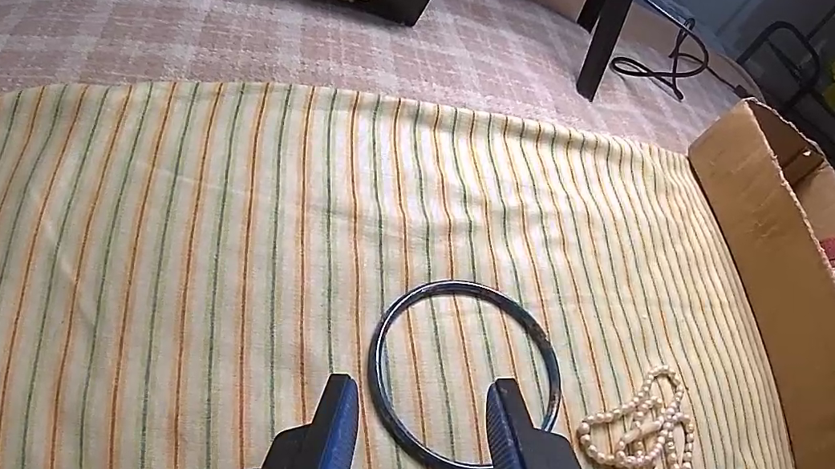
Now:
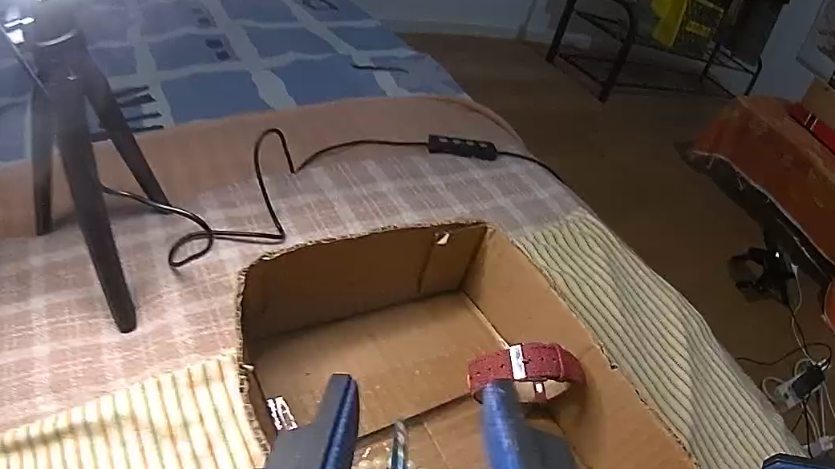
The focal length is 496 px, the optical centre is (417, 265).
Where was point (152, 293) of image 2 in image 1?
[606, 84]
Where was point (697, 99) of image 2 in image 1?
[834, 167]
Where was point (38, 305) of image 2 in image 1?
[512, 38]
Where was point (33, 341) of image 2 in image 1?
[514, 62]
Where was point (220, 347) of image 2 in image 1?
[672, 149]
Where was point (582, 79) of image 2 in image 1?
hidden
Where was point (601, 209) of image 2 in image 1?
hidden
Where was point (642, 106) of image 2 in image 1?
hidden
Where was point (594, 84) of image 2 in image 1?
hidden
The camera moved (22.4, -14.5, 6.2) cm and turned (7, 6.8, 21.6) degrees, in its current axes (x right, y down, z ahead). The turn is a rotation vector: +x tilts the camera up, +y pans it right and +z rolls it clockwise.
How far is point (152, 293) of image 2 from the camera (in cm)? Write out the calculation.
In image 1: (606, 84)
Lens distortion: too large to triangulate
Estimated depth ≈ 29.1 cm
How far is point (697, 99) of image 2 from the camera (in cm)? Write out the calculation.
In image 1: (834, 167)
Lens distortion: too large to triangulate
Estimated depth ≈ 215.0 cm
